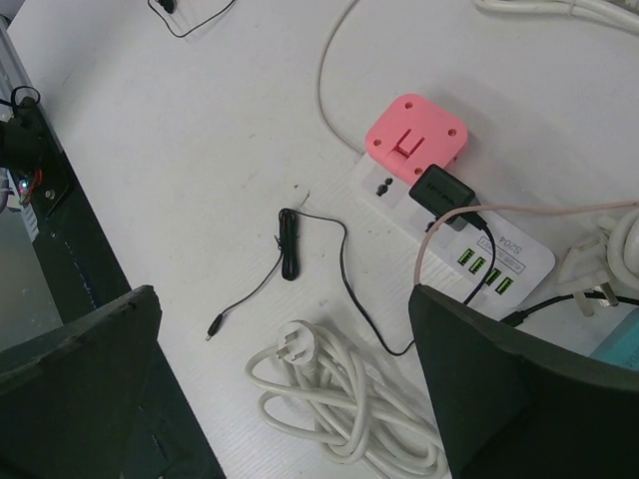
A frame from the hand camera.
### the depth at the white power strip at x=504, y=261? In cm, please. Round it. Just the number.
30

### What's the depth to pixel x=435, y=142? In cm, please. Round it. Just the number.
31

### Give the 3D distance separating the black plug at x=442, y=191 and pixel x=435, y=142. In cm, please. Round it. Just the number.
6

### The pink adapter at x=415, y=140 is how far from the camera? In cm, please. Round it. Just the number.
32

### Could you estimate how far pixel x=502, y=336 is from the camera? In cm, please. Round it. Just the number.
10

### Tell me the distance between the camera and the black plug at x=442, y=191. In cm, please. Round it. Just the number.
27

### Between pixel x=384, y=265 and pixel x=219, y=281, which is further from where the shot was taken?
pixel x=219, y=281

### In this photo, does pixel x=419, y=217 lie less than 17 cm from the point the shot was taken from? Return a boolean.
False

